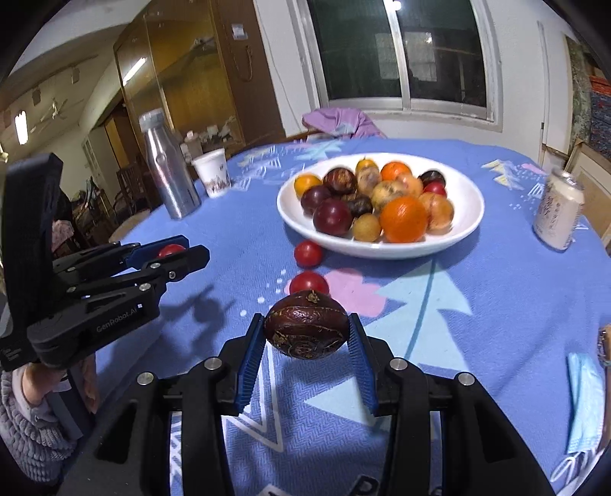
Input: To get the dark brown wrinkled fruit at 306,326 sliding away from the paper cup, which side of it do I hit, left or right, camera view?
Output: left
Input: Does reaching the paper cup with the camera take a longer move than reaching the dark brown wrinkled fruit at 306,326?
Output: yes
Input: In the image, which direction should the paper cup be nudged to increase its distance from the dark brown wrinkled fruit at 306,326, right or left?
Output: left
